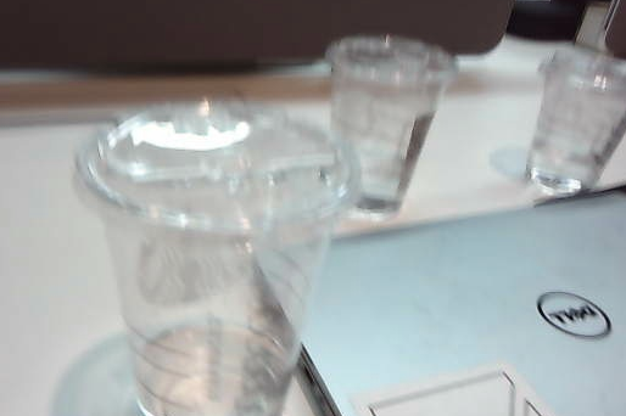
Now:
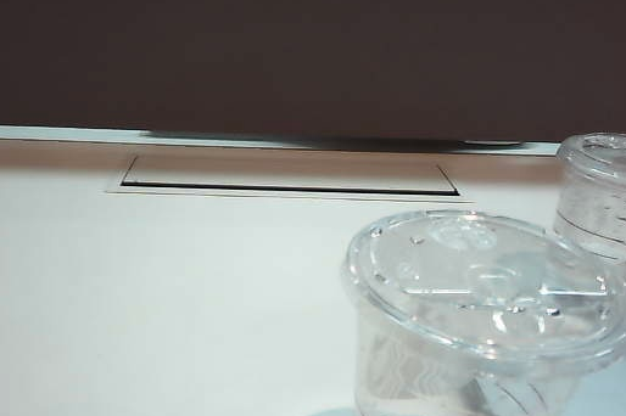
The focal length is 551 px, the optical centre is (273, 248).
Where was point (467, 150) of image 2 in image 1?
[258, 67]
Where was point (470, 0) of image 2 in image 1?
out of view
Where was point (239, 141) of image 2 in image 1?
[9, 69]
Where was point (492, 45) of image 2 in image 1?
out of view
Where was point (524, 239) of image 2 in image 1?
[264, 119]
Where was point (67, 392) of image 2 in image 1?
out of view
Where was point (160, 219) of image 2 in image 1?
out of view
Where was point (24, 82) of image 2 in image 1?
out of view
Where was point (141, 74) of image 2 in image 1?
out of view
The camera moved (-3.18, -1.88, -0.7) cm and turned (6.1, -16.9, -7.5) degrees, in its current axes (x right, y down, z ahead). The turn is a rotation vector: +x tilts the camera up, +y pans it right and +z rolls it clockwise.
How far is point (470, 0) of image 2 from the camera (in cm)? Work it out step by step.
Match in image 1: out of view, so can't triangulate
Depth by eye ≈ 60.8 cm
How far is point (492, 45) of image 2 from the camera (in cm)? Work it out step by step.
Match in image 1: out of view, so can't triangulate
Depth by eye ≈ 63.3 cm
